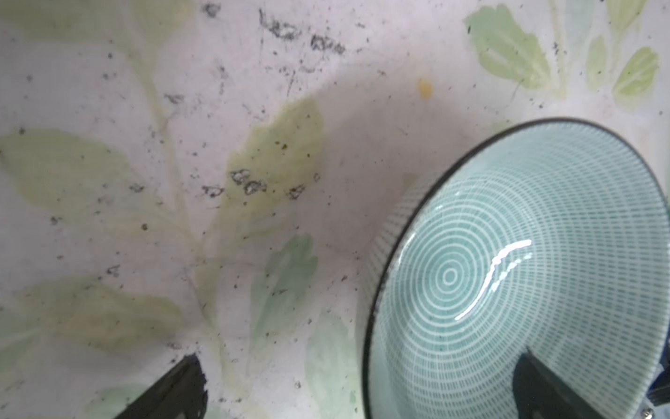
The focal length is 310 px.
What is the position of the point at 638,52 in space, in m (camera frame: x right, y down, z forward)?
(0.166, -0.080, 0.155)

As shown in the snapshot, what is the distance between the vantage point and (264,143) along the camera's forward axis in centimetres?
11.6

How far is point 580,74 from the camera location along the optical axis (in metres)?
0.147

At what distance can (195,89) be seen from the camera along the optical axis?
108 millimetres

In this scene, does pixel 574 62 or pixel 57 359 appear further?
pixel 574 62

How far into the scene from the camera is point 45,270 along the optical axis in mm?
106

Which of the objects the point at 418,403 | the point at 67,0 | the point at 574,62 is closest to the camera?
the point at 67,0

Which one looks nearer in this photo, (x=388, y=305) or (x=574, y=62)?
(x=388, y=305)

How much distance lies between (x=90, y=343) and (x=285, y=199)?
7.6 centimetres

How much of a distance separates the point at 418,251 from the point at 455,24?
90mm

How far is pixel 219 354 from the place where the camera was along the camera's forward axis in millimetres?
124

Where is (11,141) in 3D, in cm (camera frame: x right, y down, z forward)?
(-9.3, -1.9, 9.9)

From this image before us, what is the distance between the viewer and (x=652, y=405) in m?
0.193

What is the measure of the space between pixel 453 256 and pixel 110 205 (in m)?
0.124

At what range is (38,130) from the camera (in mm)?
100

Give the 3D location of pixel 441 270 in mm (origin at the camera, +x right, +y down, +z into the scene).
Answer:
(45, 24, 129)

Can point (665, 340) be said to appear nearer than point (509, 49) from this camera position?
Yes

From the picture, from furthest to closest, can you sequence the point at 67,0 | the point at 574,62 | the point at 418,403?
the point at 574,62 → the point at 418,403 → the point at 67,0

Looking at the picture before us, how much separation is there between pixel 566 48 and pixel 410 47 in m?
0.086

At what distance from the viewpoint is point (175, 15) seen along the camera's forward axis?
103 millimetres

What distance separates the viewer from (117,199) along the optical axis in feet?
0.354

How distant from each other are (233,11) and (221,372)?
12.1 cm

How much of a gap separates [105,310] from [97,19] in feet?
0.280
